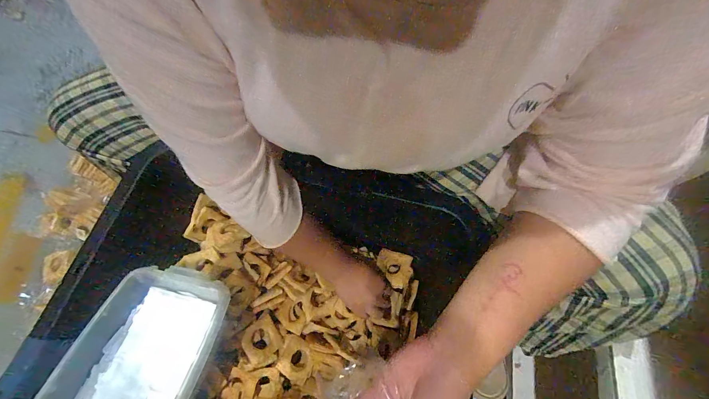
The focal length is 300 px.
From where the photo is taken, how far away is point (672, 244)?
27.0cm

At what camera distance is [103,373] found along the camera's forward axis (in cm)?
38.1

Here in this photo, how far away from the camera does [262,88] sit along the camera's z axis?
0.21 m

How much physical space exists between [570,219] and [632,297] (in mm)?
111

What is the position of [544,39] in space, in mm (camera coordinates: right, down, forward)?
(106, -89, 169)

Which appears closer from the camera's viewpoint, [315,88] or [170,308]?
[315,88]

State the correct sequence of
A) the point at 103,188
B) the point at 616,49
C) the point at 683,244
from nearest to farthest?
1. the point at 616,49
2. the point at 683,244
3. the point at 103,188

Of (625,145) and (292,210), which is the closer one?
(625,145)

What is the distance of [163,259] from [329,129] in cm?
39.8

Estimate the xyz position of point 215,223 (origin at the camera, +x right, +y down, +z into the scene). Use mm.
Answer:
(-245, 42, 532)

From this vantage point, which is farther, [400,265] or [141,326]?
[400,265]

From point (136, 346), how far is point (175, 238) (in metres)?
0.16

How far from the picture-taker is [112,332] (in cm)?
39.1

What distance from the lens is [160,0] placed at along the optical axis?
0.15 metres

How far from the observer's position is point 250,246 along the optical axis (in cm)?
52.8

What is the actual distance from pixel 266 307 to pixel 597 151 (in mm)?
489

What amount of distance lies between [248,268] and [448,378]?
37.9 centimetres

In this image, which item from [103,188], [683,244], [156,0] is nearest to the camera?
[156,0]

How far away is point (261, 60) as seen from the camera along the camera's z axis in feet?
0.62

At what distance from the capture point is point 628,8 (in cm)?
15.8

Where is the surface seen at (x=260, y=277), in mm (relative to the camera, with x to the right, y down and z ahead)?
(-161, 133, 515)

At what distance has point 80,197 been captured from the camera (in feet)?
2.31

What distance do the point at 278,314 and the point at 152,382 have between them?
19.3 cm
